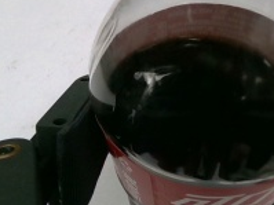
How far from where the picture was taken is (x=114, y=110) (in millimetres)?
76

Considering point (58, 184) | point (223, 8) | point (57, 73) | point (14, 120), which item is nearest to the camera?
point (223, 8)

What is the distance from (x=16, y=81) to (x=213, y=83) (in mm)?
223

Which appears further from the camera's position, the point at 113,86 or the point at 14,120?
the point at 14,120

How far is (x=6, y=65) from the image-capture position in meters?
0.27

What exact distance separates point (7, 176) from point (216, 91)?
0.155 ft

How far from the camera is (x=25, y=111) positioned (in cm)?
23.9

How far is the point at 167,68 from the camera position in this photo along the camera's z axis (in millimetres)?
66

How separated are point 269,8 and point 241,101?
20 mm

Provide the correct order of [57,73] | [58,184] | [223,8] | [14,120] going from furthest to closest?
[57,73] > [14,120] > [58,184] > [223,8]

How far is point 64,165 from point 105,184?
0.426ft

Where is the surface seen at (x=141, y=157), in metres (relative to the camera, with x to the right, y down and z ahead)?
(0.001, 0.013, 0.074)

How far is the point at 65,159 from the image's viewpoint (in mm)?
78

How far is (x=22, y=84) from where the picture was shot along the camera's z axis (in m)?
0.25

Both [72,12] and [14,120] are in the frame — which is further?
[72,12]

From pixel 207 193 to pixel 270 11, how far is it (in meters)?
0.05

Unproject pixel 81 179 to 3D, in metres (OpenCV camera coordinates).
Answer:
(-0.015, 0.021, 0.086)

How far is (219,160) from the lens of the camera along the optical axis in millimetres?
68

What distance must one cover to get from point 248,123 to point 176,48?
0.02 meters

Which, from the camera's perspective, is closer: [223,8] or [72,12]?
[223,8]

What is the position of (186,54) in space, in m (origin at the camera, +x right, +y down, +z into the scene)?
(0.011, -0.010, 0.064)

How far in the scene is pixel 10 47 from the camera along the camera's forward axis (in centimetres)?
27.8

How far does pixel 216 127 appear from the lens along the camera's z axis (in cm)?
6.5
